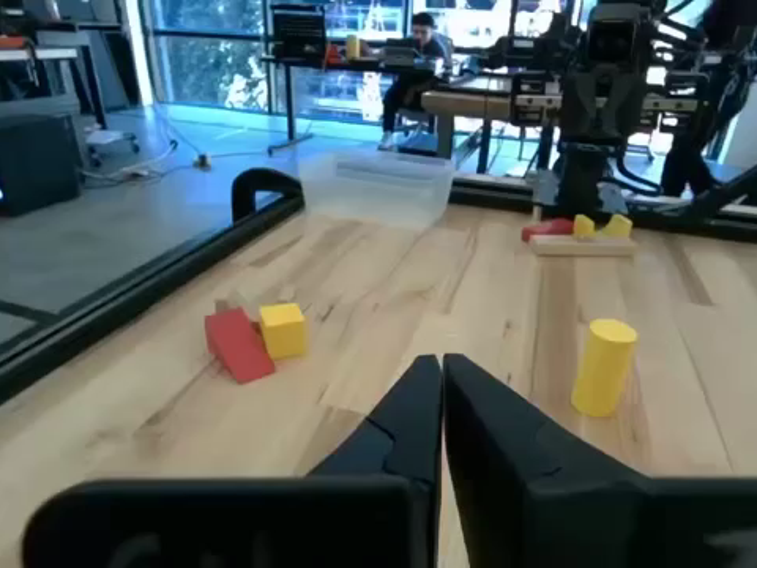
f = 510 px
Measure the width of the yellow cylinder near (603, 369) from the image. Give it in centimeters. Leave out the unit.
2.8
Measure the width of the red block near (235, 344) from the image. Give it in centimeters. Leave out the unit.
3.3
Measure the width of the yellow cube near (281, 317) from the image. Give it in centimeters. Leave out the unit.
3.2
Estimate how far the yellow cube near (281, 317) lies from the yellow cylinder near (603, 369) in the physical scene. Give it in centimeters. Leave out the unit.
22.7
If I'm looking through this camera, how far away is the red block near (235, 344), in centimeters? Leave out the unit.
37.6
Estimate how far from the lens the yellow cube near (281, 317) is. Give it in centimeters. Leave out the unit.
38.2
